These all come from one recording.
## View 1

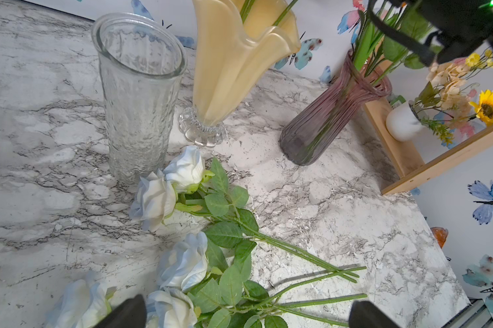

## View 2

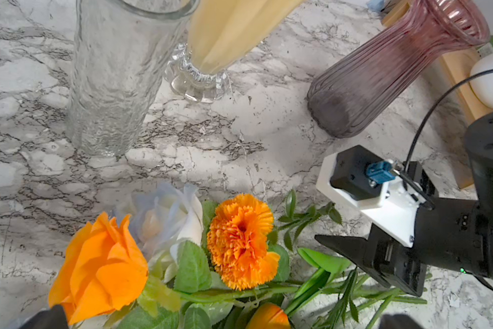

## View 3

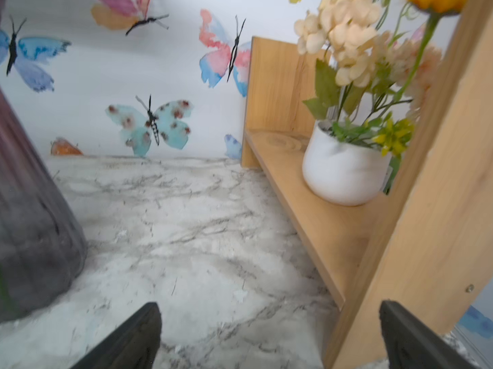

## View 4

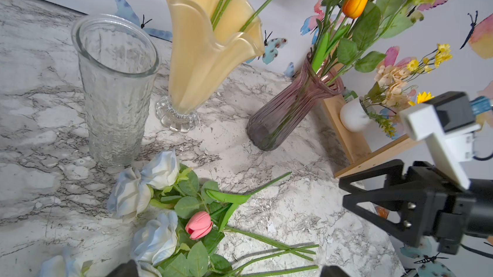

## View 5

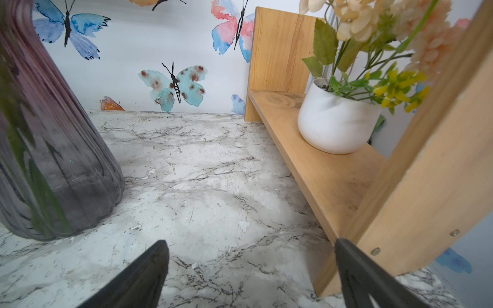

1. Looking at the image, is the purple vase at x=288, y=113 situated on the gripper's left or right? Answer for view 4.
Easy: right.
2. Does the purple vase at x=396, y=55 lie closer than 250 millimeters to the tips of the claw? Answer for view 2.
No
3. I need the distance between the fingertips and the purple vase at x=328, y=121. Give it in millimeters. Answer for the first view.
That's about 383 millimeters.
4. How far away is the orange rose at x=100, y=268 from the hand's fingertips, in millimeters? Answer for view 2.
130 millimeters.
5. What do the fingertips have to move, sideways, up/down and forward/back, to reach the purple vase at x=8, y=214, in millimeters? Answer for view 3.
Approximately 179 millimeters to the left, 2 millimeters up and 68 millimeters forward.
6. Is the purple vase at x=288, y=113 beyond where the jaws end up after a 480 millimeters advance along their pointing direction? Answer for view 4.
No
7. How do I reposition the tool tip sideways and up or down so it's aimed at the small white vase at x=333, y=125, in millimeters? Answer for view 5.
Slide 101 millimeters to the right and 24 millimeters up.
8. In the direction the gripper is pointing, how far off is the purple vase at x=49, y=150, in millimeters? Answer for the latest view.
62 millimeters.
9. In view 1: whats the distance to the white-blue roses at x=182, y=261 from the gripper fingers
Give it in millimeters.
Approximately 179 millimeters.
